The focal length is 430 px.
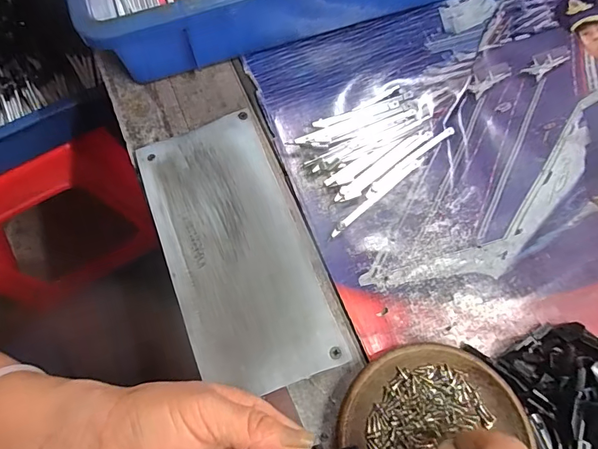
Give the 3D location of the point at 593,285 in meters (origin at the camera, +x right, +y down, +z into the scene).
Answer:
(0.207, 0.043, 0.305)

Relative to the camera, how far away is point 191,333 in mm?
282

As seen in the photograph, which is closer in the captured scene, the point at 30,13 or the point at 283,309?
the point at 283,309

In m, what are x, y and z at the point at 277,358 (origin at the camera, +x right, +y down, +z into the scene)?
(-0.014, 0.088, 0.281)

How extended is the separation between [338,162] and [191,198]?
114 mm

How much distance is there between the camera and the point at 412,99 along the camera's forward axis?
1.144 feet

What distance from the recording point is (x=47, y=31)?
0.515m

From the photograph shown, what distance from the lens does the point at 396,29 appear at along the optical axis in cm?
36.9

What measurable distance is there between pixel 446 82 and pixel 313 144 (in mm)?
128

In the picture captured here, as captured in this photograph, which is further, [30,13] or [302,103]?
[30,13]

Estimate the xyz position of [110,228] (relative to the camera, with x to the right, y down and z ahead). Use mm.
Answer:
(-448, 9, 1000)

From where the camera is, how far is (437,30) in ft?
1.214

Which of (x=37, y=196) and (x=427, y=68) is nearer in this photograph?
(x=427, y=68)

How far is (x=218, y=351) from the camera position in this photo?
28.0cm

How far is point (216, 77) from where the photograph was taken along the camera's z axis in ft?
1.156

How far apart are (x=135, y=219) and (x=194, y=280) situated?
1.544 ft

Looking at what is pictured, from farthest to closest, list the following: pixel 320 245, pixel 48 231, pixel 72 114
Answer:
pixel 48 231 → pixel 72 114 → pixel 320 245

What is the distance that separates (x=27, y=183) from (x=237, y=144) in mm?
353

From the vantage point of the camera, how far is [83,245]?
98.6 centimetres

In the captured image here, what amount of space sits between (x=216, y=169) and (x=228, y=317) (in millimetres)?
111

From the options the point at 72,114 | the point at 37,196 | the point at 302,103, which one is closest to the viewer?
the point at 302,103

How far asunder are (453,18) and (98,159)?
0.466 metres

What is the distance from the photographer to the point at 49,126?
467 millimetres
